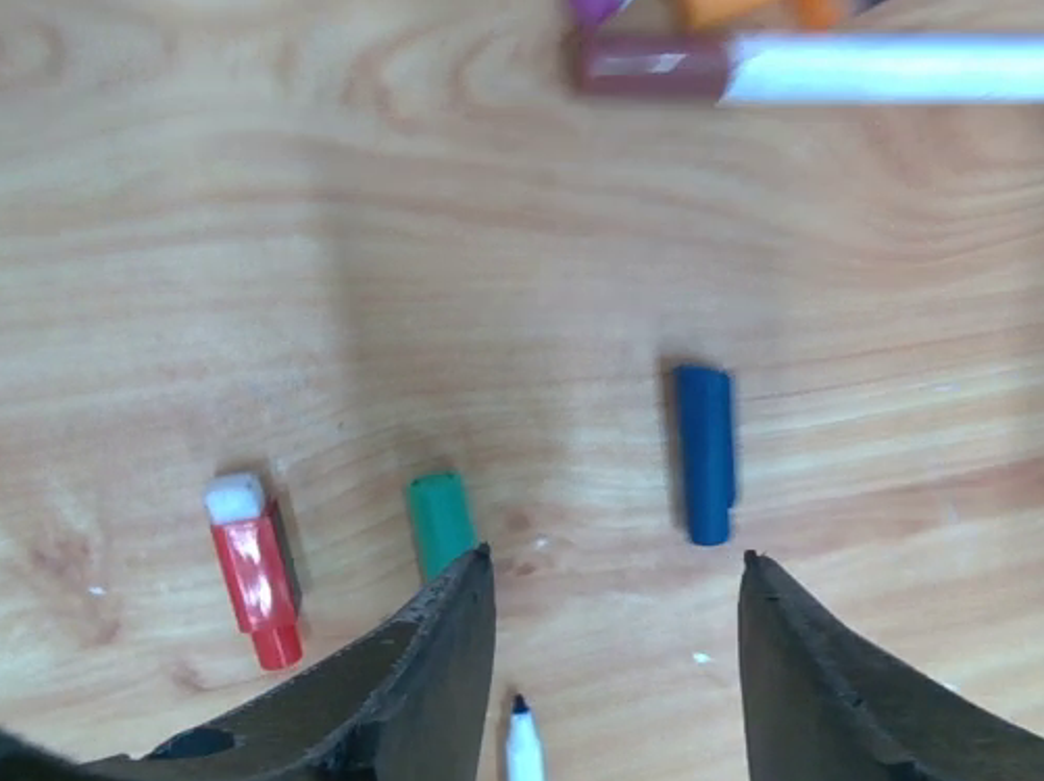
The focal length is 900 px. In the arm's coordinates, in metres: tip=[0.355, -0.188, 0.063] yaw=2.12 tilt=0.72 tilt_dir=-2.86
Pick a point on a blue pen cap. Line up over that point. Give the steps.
Blue pen cap: pixel (699, 384)
Spot straight below the gripper: (560, 493)
Gap right in the image ≈ 0.029 m
Gap up in the image ≈ 0.026 m
Image right, in the arm's axes = (cos(yaw), sin(yaw)) = (cos(2.12), sin(2.12)) = (-0.522, 0.853)
Image up, in the arm's axes = (-sin(yaw), cos(yaw)) = (-0.853, -0.522)
Move = gap right × image right + gap up × image up = 0.029 × (-0.522, 0.853) + 0.026 × (-0.853, -0.522) = (-0.037, 0.011) m
New position = tip + move = (0.355, -0.188) + (-0.037, 0.011) = (0.318, -0.177) m
Distance to move = √((-0.037)² + 0.011²) = 0.039 m
Already lined up (within 0.02 m)? 0.039 ≥ 0.02, so no
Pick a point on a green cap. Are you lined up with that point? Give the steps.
Green cap: pixel (436, 490)
Spot straight below the gripper: (560, 493)
Gap right in the image ≈ -0.028 m
Gap up in the image ≈ 0.004 m
Image right, in the arm's axes = (cos(yaw), sin(yaw)) = (cos(2.12), sin(2.12)) = (-0.522, 0.853)
Image up, in the arm's axes = (-sin(yaw), cos(yaw)) = (-0.853, -0.522)
Move = gap right × image right + gap up × image up = -0.028 × (-0.522, 0.853) + 0.004 × (-0.853, -0.522) = (0.011, -0.026) m
New position = tip + move = (0.355, -0.188) + (0.011, -0.026) = (0.366, -0.214) m
Distance to move = √(0.011² + (-0.026)²) = 0.028 m
Lined up (within 0.02 m)? 0.028 ≥ 0.02, so no
